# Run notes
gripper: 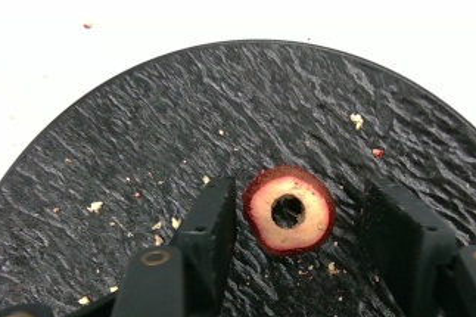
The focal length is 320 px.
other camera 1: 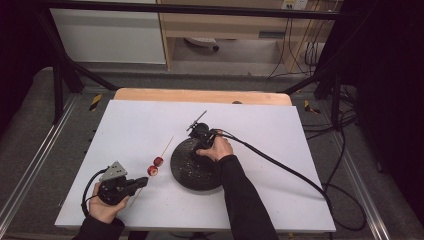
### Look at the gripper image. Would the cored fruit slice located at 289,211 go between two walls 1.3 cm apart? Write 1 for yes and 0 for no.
0

